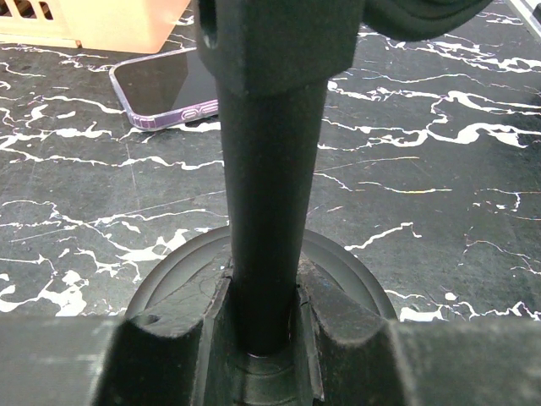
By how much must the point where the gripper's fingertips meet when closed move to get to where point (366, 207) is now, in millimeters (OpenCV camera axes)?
(55, -17, 52)

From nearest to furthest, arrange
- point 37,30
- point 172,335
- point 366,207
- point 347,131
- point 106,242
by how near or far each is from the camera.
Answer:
1. point 172,335
2. point 106,242
3. point 366,207
4. point 347,131
5. point 37,30

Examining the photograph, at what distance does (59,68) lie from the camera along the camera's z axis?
283mm

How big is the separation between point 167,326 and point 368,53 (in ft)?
1.02

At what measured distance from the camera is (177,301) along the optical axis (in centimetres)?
8.6

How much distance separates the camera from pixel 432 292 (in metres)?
0.17

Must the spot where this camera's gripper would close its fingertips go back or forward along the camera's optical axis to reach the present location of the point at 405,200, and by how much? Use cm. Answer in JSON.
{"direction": "forward", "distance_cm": 5.7}

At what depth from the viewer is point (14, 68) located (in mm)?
279

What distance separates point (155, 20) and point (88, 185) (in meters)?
0.17

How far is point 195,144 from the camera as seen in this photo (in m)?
0.23

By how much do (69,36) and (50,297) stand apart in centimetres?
23.6

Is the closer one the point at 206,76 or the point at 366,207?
the point at 366,207

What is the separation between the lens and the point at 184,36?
1.063ft

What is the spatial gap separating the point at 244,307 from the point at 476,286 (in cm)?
12.6

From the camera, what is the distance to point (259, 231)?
0.252 ft

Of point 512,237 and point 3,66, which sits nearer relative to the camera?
point 512,237

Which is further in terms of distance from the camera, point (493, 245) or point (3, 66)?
point (3, 66)

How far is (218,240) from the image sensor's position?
168mm

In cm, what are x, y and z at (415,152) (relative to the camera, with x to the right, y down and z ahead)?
(9.3, -3.2, 23.3)

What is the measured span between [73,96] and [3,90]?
0.05m

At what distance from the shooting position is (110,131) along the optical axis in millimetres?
235

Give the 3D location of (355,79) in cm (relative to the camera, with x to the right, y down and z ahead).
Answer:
(6.7, -9.8, 28.8)

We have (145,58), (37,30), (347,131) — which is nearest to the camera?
(347,131)

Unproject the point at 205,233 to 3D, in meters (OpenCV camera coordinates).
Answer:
(-0.030, 0.014, 0.171)

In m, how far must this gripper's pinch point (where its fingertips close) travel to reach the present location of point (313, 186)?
0.07

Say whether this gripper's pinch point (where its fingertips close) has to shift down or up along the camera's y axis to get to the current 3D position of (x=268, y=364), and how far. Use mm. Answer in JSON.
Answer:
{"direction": "down", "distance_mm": 33}

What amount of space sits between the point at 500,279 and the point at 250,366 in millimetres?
132
